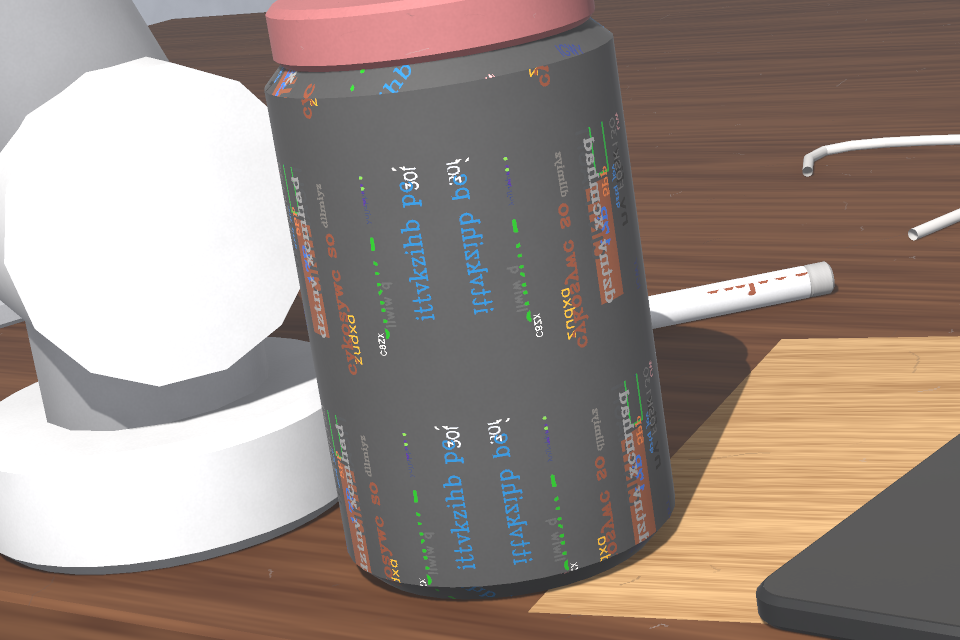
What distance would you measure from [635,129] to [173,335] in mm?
563

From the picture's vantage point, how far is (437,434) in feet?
1.608

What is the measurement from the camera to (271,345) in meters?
0.635

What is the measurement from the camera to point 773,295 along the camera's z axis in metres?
0.715

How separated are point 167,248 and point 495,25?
5.03 inches

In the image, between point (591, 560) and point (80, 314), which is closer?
point (591, 560)

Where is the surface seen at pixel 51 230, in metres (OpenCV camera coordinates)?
(-0.112, -0.023, 0.534)

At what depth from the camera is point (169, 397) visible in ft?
1.874

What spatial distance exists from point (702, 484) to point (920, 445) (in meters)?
0.062

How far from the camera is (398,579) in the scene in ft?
1.672

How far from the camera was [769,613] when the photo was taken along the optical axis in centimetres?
46.3

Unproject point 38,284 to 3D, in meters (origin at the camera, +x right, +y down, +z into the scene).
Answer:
(-0.116, -0.009, 0.535)

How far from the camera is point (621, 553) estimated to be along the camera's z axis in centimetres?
50.7

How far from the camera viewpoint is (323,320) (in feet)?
1.646

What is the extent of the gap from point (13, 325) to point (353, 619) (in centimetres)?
40.2

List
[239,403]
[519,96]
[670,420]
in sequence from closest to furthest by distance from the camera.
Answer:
1. [519,96]
2. [239,403]
3. [670,420]

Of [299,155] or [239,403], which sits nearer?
[299,155]
